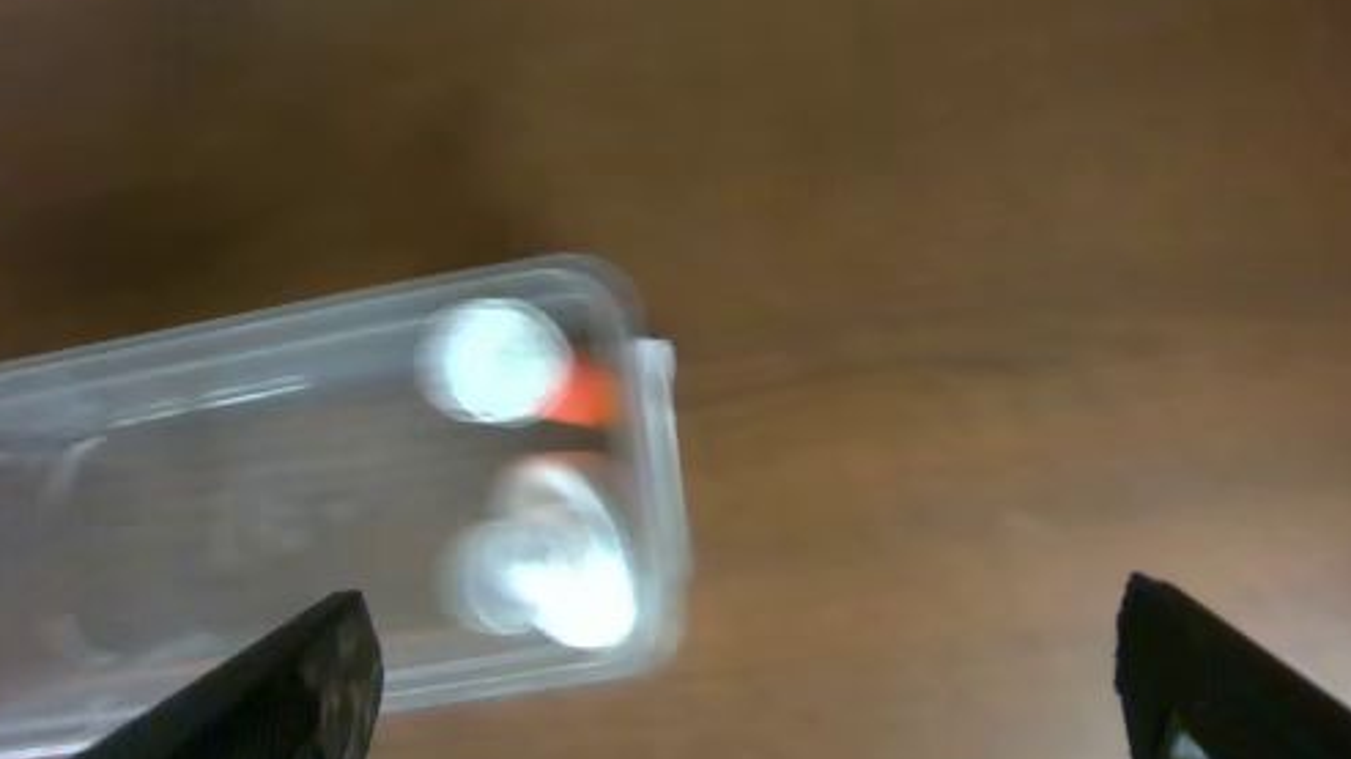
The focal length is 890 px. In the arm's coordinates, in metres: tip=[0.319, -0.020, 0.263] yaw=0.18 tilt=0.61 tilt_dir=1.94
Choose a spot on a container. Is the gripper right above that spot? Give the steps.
Container: at (121, 497)
Spot straight below the gripper: (800, 511)
Error right in the image ≈ -0.311 m
Error up in the image ≈ 0.001 m
Image right, in the arm's axes = (cos(yaw), sin(yaw)) = (cos(0.18), sin(0.18)) = (0.984, 0.179)
Image up, in the arm's axes = (-sin(yaw), cos(yaw)) = (-0.179, 0.984)
Move = error right × image right + error up × image up = -0.311 × (0.984, 0.179) + 0.001 × (-0.179, 0.984) = (-0.306, -0.055) m
Goal = tip + move = (0.319, -0.020) + (-0.306, -0.055) = (0.013, -0.075) m
Length of the move = √((-0.306)² + (-0.055)²) = 0.311 m
Lined up (within 0.02 m)? 0.311 ≥ 0.02, so no
